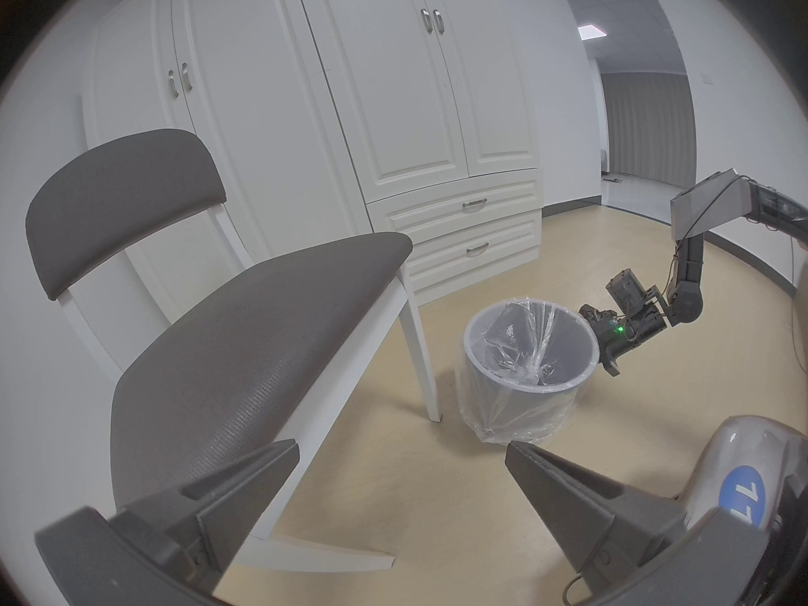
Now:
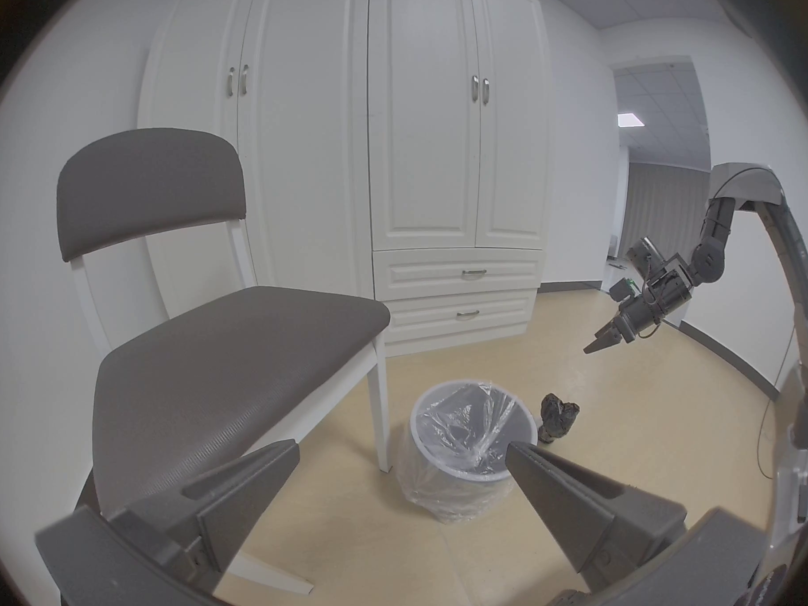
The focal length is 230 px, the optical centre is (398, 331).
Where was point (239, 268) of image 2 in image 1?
[233, 252]
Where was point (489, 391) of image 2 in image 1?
[528, 306]
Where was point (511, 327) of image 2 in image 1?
[524, 254]
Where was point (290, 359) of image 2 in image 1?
[319, 295]
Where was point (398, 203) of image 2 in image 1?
[380, 149]
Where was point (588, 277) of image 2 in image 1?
[587, 194]
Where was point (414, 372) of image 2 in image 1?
[439, 319]
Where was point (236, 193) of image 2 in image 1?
[210, 178]
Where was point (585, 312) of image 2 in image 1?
[592, 228]
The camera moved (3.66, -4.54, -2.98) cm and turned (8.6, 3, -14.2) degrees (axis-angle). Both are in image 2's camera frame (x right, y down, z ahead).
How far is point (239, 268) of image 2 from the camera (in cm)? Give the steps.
Match in image 1: (233, 252)
Lens distortion: too large to triangulate
Depth by eye ≈ 45.7 cm
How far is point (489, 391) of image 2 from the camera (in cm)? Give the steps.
Match in image 1: (528, 306)
Lens distortion: too large to triangulate
Depth by eye ≈ 44.6 cm
